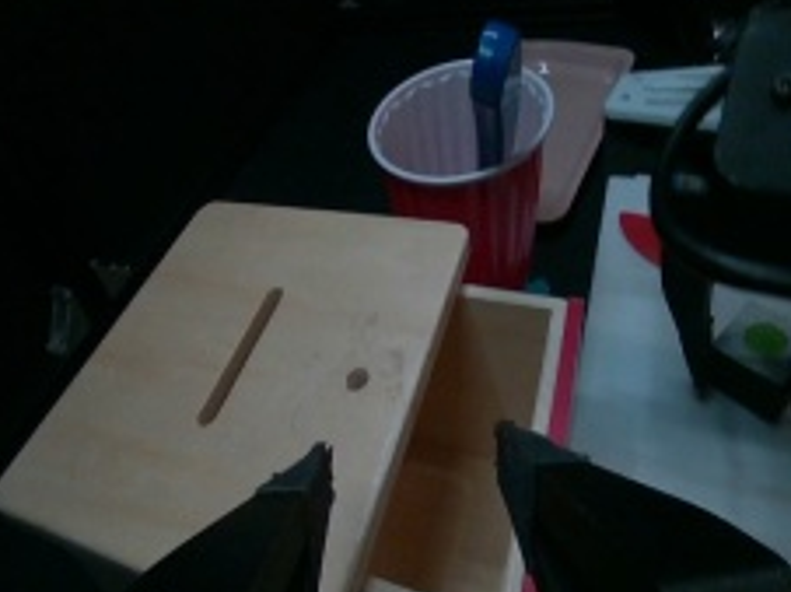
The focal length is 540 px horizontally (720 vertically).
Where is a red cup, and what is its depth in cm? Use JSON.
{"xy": [421, 134], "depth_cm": 29.9}
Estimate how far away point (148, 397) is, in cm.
19.7
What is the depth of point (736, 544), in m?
0.080
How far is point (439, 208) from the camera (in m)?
0.245
